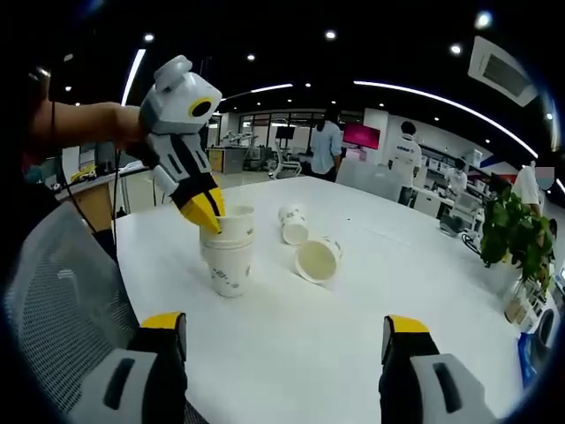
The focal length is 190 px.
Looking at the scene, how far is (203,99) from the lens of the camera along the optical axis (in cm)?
14.6

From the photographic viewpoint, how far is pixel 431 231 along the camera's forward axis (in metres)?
0.61

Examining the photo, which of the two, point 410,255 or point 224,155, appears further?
point 224,155

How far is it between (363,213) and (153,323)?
2.423 feet

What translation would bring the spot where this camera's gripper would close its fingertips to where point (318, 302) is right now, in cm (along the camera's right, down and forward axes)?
(4.2, 6.1, 13.2)

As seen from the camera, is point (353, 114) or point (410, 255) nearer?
point (410, 255)

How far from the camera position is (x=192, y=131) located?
19.2 cm

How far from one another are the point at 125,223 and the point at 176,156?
1.352 ft

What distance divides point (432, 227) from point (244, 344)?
0.91 meters

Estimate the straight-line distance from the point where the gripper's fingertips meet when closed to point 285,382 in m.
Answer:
0.11

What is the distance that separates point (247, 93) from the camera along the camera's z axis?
415.6 centimetres

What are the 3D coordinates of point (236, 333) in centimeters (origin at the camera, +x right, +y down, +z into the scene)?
(-5.7, 13.2, 19.5)

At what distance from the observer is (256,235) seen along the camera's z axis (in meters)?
0.43

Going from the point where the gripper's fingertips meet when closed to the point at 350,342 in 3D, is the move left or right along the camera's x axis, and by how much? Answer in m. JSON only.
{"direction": "right", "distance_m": 0.075}

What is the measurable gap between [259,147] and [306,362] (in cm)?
539.5

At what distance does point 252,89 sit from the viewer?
13.131 feet

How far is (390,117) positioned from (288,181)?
493.7 cm

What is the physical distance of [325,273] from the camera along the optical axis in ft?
0.95

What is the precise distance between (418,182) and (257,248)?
3203mm

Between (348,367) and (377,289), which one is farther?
(377,289)

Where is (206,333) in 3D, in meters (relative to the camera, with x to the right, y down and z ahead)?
(-0.093, 0.132, 0.186)

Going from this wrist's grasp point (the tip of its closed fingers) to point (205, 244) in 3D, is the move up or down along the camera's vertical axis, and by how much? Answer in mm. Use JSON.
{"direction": "up", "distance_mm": 33}

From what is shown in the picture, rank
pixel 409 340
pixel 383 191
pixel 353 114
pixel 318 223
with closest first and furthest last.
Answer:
pixel 409 340 < pixel 318 223 < pixel 383 191 < pixel 353 114

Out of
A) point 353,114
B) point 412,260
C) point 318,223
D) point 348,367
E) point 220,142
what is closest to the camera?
point 348,367

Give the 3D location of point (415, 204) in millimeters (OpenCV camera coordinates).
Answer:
(2061, -321, 2355)

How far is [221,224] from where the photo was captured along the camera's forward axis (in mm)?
199

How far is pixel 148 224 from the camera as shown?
0.41m
